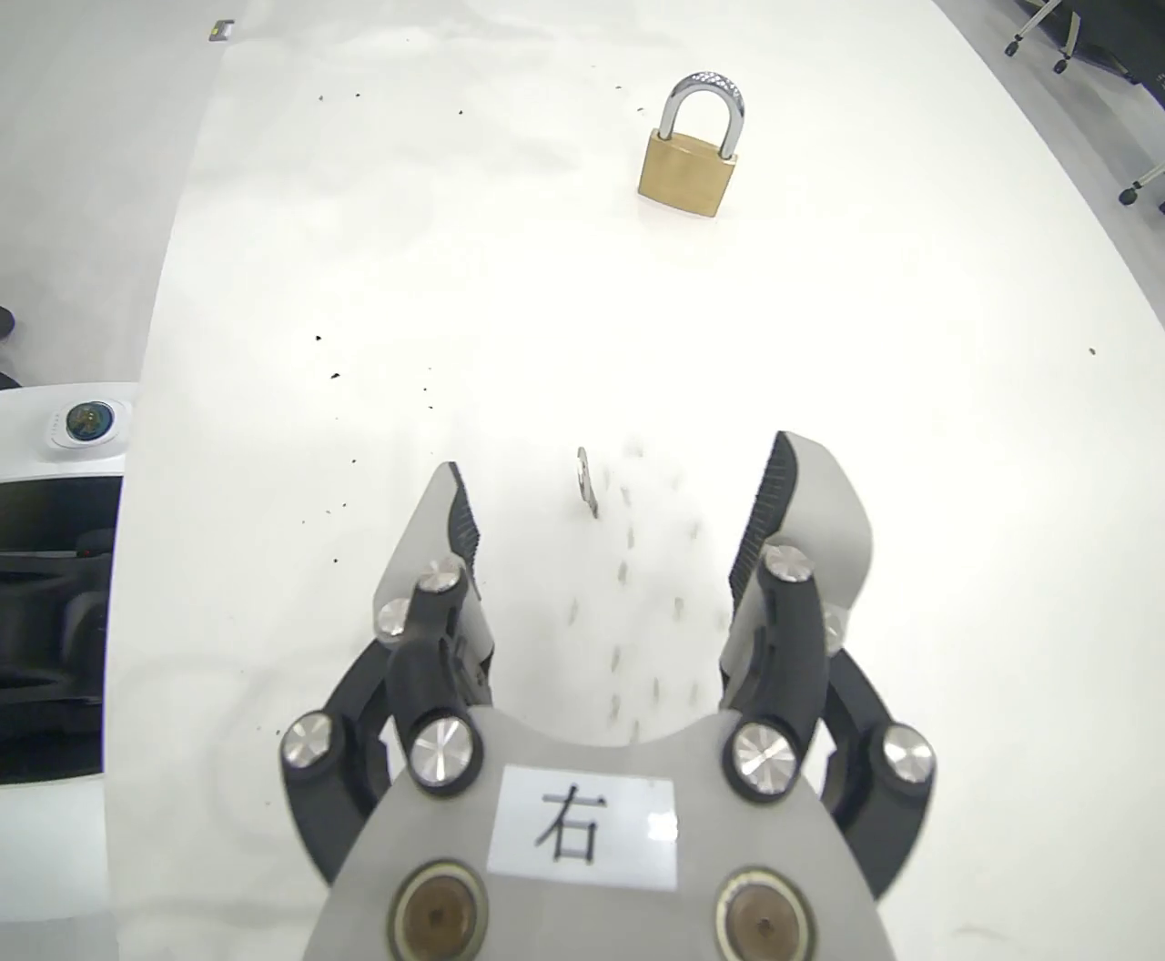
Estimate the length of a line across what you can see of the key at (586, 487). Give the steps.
Actual span ≈ 2.7 cm
Endpoints: (578, 448), (592, 513)
Apparent span = √((592 − 578)² + (513 − 448)²) = 66 px
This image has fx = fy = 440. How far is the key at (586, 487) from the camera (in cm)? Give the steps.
Distance = focal length × actual span / apparent span = 440 × 2.7 / 66 = 18.0 cm
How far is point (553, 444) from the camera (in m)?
0.18
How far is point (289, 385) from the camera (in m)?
0.18
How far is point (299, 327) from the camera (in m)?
0.19
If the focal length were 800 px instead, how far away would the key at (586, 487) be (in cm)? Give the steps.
Distance = focal length × actual span / apparent span = 800 × 2.7 / 66 = 32.7 cm
